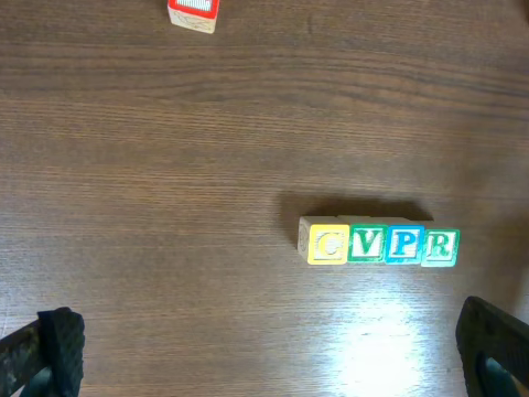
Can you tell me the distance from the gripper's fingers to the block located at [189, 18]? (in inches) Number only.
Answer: 8.3
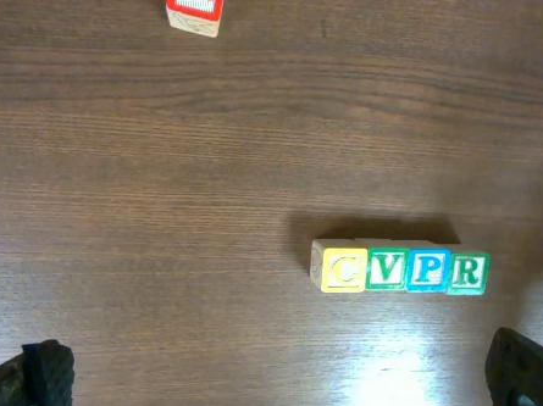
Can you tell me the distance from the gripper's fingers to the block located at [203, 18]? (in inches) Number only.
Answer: 8.0
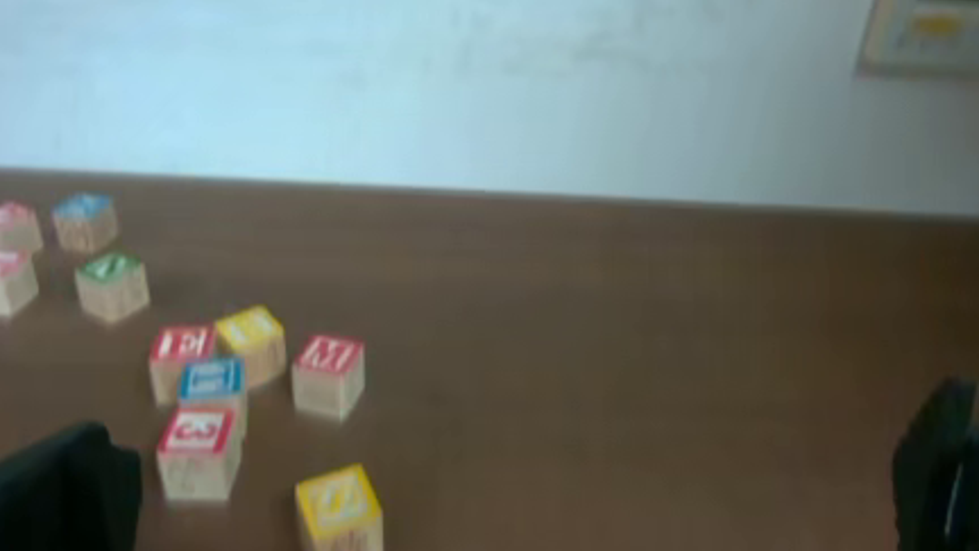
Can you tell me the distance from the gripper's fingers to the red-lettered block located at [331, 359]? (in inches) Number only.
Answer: 12.8
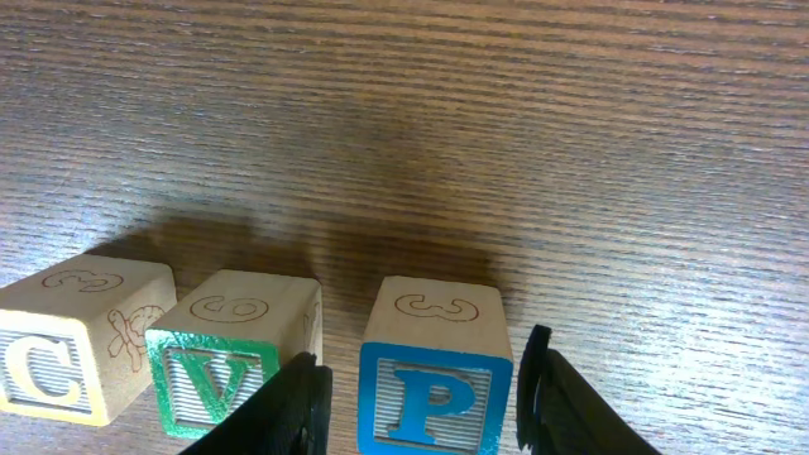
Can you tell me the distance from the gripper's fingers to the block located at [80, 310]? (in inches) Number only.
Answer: 2.9
